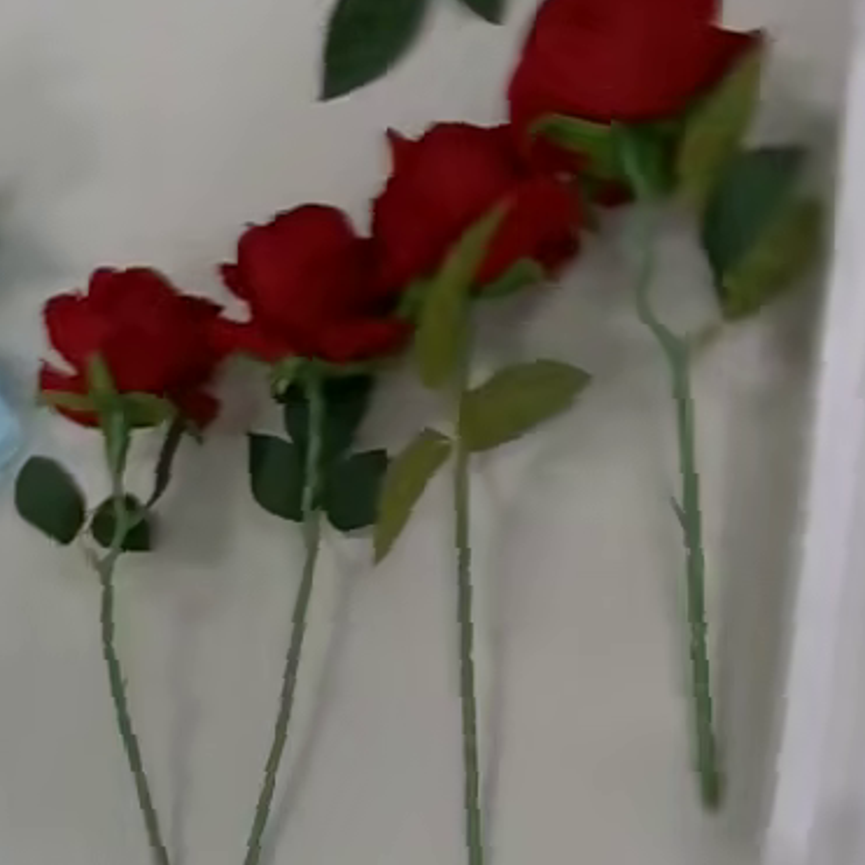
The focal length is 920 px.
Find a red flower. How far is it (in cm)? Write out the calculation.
Pixel: (306, 280)
Opposite edges: (294, 210), (329, 362)
Size in pixels = √((329 - 294)² + (362 - 210)²) = 156 px
Real size ≈ 6.3 cm
Distance from the camera = focal length × real size / size in pixels = 920 × 6.3 / 156 = 37.2 cm
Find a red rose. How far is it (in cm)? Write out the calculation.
Pixel: (434, 187)
Opposite edges: (374, 211), (576, 194)
Size in pixels = √((576 - 374)² + (211 - 194)²) = 203 px
Real size ≈ 8.0 cm
Distance from the camera = focal length × real size / size in pixels = 920 × 8.0 / 203 = 36.3 cm
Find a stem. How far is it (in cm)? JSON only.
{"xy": [313, 390], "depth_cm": 40.4}
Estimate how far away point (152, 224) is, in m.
0.510
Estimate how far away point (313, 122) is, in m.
0.461
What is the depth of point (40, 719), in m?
0.517
